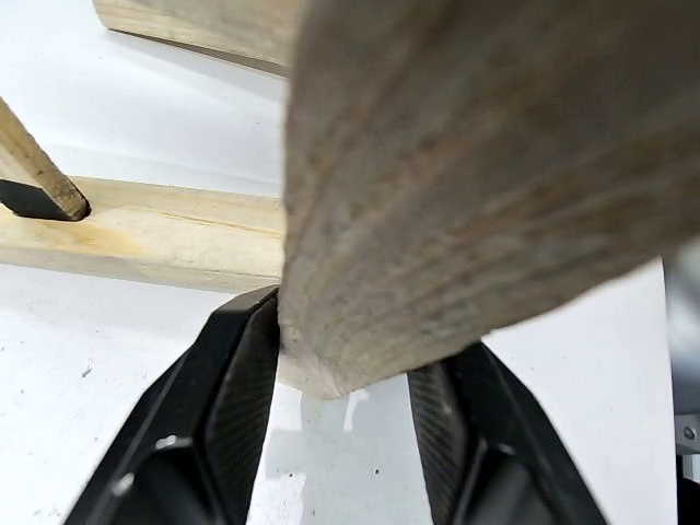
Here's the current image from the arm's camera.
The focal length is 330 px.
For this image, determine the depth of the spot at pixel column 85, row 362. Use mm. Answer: 135 millimetres from the camera.
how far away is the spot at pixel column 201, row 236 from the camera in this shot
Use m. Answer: Its depth is about 0.124 metres.
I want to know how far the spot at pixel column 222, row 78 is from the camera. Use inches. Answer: Around 8.7 inches.
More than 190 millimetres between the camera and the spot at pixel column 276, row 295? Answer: no
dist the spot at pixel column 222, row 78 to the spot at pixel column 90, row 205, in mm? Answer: ~141 millimetres
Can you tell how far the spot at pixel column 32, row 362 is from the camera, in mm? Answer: The depth is 133 millimetres.
